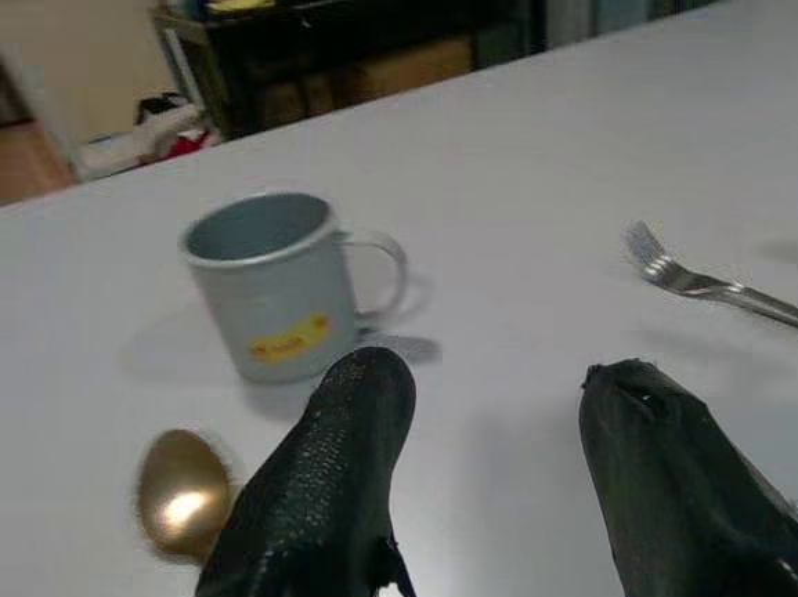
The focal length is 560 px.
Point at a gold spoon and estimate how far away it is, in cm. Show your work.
Position in the image: (179, 494)
Edges: (155, 548), (208, 442)
Size in pixels = sqrt((208 - 155)^2 + (548 - 442)^2) = 119 px
Actual size ≈ 4.7 cm
Distance from the camera = focal length * actual size / size in pixels = 560 * 4.7 / 119 = 22.1 cm
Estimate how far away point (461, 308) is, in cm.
33.4
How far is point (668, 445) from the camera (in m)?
0.070
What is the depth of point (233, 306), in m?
0.259
